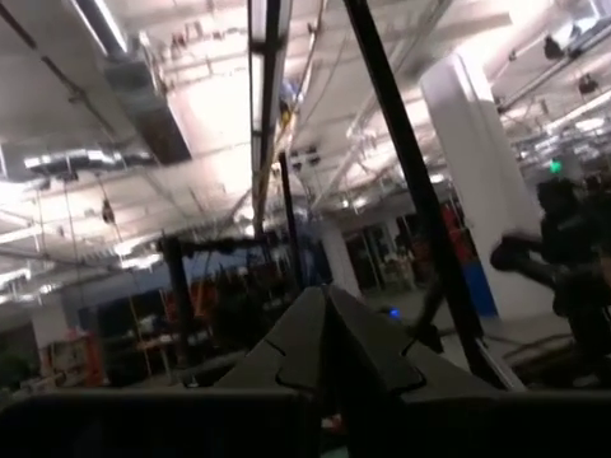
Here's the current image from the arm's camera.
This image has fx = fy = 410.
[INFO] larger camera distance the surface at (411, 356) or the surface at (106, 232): The surface at (106, 232).
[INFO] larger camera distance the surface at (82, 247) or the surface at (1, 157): The surface at (82, 247).
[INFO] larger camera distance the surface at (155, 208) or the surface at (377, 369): The surface at (155, 208).
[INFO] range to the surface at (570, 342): 1.04 metres.
